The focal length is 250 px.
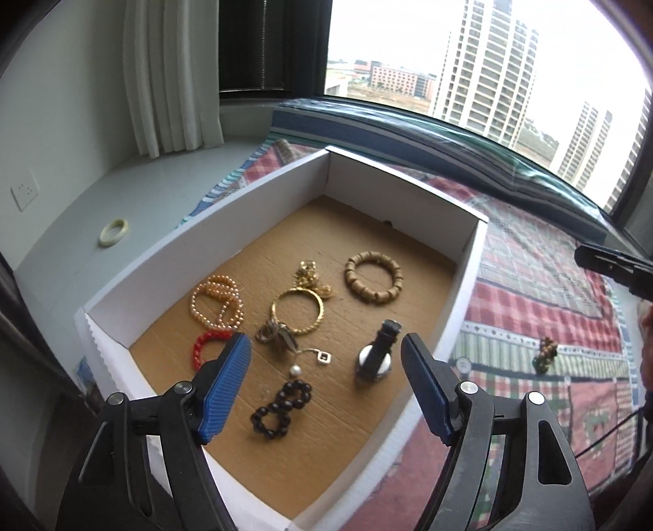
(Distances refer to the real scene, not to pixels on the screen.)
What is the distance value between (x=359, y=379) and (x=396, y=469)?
0.372 ft

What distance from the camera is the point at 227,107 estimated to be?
0.639m

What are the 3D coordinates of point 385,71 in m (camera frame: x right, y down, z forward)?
(0.180, -0.586, 0.583)

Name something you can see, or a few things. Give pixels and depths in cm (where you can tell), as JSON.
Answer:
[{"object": "pearl strand", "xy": [216, 301]}, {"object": "white cardboard box", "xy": [412, 184], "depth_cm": 36.8}, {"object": "pale green bangle", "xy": [114, 232]}, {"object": "curtain", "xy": [171, 73]}, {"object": "wooden bead bracelet", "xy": [373, 277]}, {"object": "red bead bracelet", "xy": [202, 348]}]

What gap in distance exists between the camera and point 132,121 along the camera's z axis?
1.733 feet

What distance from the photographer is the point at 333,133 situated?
2.013 ft

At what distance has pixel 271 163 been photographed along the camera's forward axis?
0.543m

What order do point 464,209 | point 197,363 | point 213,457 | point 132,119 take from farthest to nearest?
point 132,119 > point 464,209 > point 197,363 > point 213,457

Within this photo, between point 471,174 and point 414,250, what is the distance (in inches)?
14.05

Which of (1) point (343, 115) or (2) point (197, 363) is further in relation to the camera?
(1) point (343, 115)

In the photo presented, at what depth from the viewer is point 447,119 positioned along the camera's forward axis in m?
0.624

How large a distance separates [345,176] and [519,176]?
0.510 metres

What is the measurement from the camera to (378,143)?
23.45 inches

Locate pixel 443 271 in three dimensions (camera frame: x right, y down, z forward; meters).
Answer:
(0.189, 0.010, 0.378)

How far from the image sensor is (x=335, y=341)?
0.288 m

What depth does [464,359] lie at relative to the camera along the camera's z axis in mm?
279

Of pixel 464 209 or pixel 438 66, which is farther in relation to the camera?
pixel 438 66

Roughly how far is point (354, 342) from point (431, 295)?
141mm
